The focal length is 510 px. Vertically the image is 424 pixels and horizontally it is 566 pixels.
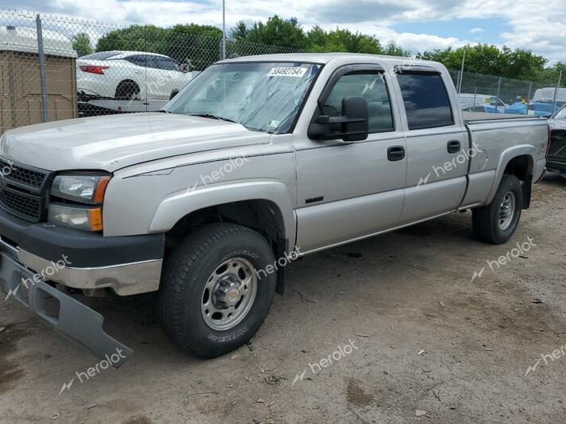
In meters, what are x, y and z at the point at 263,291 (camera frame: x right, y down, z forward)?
(-0.13, 0.54, 3.47)

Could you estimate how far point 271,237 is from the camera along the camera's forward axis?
3632mm

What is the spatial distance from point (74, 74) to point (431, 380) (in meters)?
6.48

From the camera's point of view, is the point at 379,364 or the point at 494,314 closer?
the point at 379,364

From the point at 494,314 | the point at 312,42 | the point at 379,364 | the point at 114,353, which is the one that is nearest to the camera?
the point at 114,353

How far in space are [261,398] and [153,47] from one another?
10.2 meters

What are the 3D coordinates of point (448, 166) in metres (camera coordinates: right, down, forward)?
(1.55, -0.42, 4.84)

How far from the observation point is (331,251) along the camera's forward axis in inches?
220

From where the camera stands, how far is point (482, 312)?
431cm

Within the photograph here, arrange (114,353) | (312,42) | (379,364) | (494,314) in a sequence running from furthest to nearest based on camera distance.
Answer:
(312,42)
(494,314)
(379,364)
(114,353)

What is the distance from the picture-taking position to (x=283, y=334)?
3.77 m

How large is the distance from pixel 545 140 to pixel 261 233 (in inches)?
171

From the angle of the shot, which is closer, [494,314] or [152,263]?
[152,263]

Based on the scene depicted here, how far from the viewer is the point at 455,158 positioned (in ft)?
16.1

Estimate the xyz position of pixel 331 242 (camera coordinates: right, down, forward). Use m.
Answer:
(0.38, 0.23, 4.00)

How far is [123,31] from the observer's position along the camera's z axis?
956 cm

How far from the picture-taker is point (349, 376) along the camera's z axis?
327 centimetres

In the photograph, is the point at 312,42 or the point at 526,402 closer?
the point at 526,402

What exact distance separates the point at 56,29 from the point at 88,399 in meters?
5.69

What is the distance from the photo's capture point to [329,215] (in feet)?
12.5

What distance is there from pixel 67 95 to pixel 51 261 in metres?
5.34

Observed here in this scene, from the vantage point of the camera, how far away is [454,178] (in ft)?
16.4

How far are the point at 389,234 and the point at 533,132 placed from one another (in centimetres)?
203
